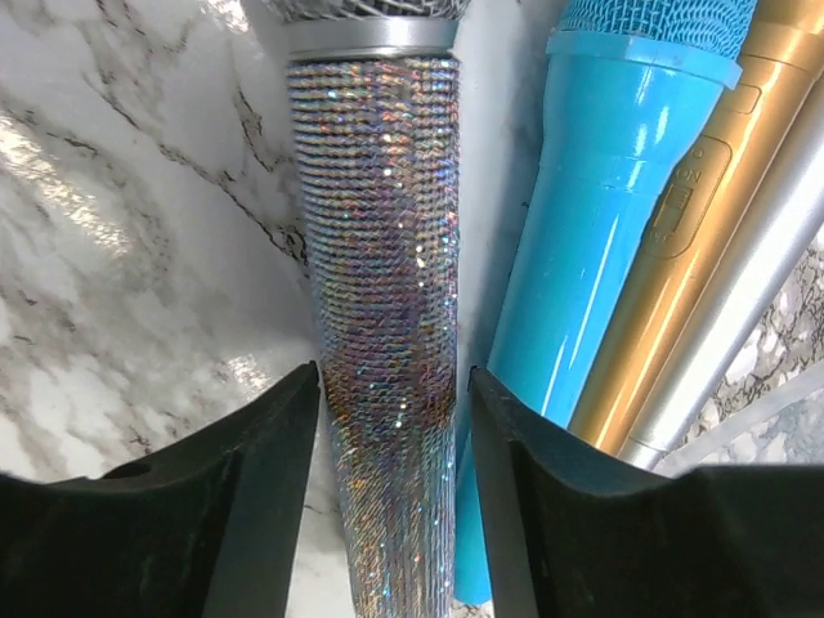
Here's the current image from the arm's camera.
**How far should the end effector advance along its axis to be level with the blue microphone at (x=607, y=219)? (in millimeters)**
The blue microphone at (x=607, y=219): 27 mm.

**How far across, left or right, is the blue microphone at (x=607, y=219) from the jaws? (in millimeters)**
Around 59 mm to the right.

**How far is the glitter-covered microphone at (x=380, y=322) from where the fingertips are? (in millimeters)**
Looks like 28 mm.

